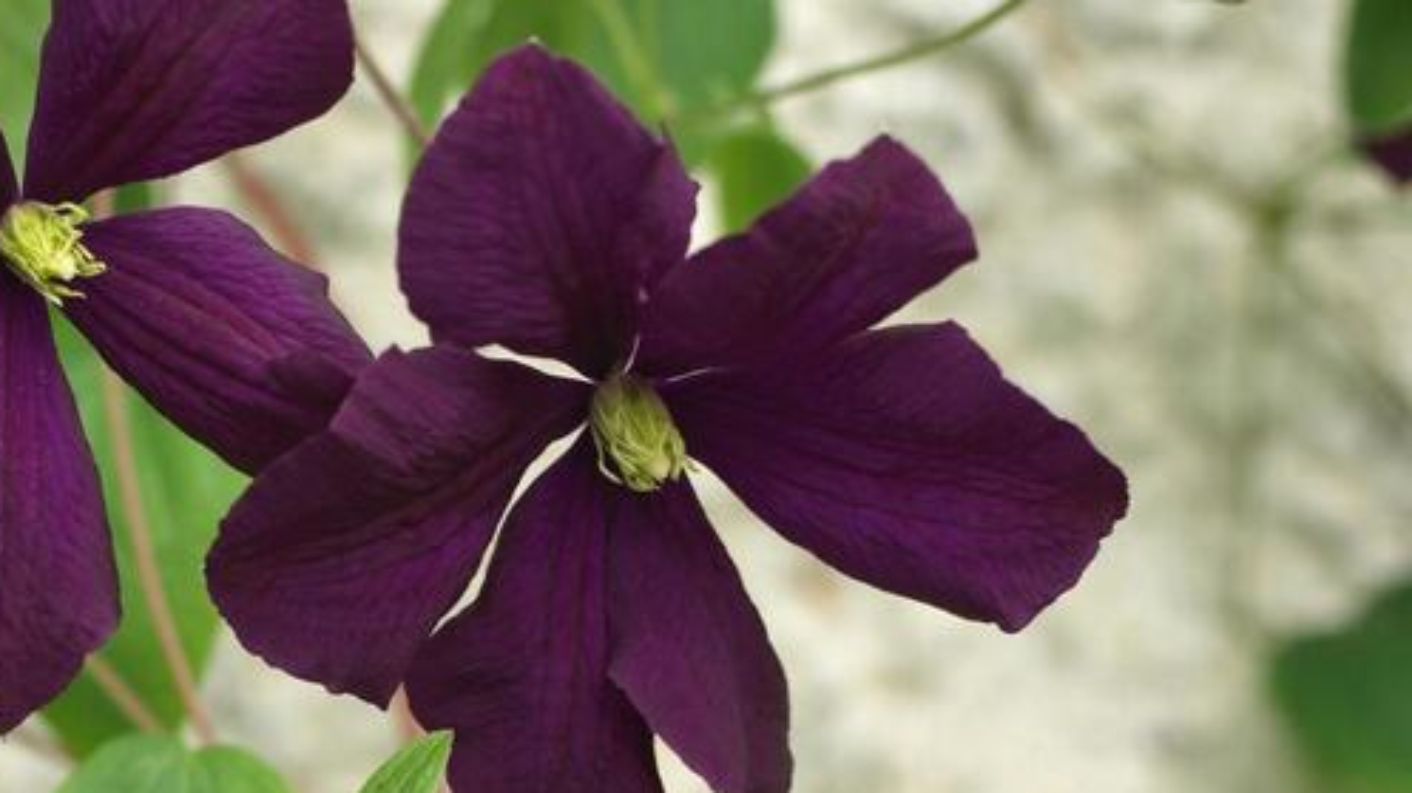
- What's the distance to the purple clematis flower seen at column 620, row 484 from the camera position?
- Approximately 46.8 cm.
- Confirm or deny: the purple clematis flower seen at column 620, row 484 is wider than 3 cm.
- Yes.
